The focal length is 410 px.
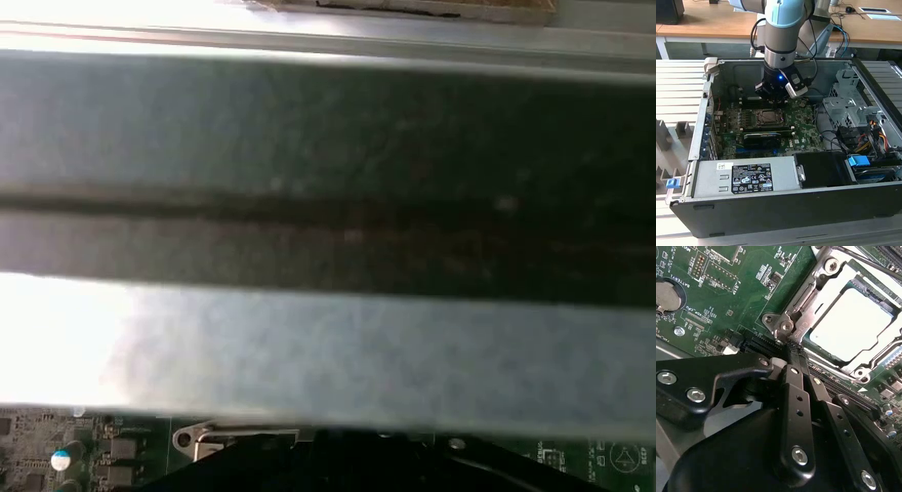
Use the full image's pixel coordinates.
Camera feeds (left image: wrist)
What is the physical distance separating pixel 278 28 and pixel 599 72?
0.541 feet

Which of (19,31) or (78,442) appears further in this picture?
(19,31)

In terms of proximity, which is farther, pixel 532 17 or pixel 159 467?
pixel 532 17

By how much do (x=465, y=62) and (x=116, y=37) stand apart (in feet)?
0.590

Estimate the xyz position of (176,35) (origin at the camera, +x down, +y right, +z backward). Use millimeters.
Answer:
(-111, -77, -207)

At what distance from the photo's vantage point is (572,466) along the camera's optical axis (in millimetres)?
163

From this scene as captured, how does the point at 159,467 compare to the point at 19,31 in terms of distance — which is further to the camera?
the point at 19,31

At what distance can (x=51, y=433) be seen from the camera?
0.532ft

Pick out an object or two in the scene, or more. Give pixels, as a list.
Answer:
- blurred case wall (329, 173)

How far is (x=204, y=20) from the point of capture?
0.681 feet

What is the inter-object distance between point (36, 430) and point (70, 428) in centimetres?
1.4

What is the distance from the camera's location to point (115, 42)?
206mm

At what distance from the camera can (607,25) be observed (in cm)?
20.8

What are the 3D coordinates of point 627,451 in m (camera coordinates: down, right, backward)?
(0.082, 0.123, -0.164)

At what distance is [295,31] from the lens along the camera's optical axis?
207 millimetres

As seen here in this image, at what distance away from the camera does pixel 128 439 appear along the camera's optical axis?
0.158 m

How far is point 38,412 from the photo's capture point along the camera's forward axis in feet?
0.536

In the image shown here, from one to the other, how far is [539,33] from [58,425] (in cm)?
28.9
